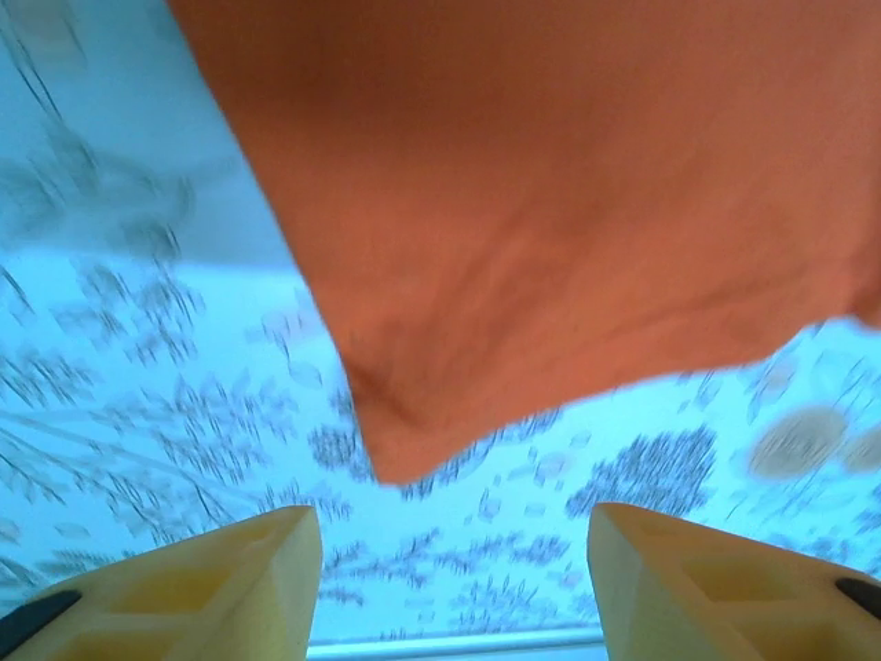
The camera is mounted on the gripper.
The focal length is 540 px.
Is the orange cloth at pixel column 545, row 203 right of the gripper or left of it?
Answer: right
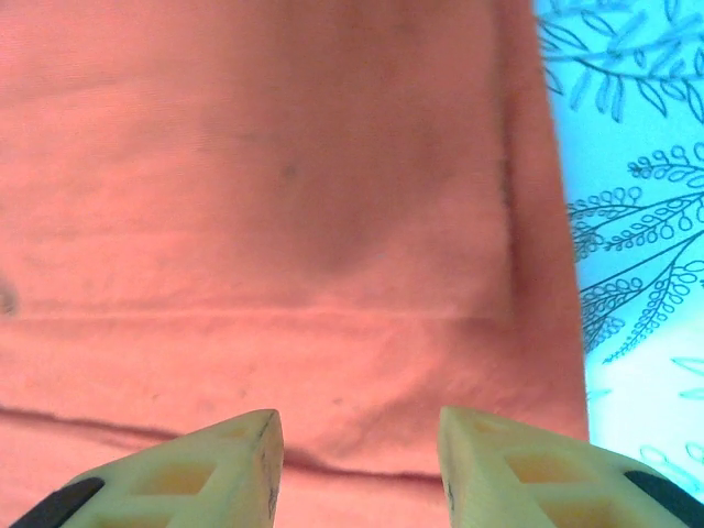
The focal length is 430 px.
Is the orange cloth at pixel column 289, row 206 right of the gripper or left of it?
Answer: left
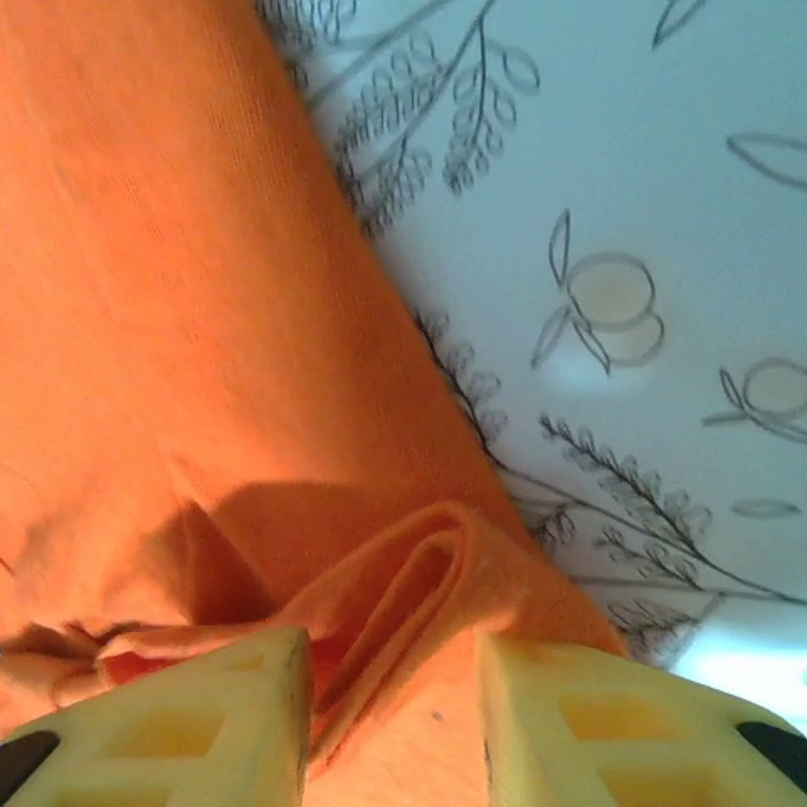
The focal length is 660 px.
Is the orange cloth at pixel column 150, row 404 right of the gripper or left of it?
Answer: left
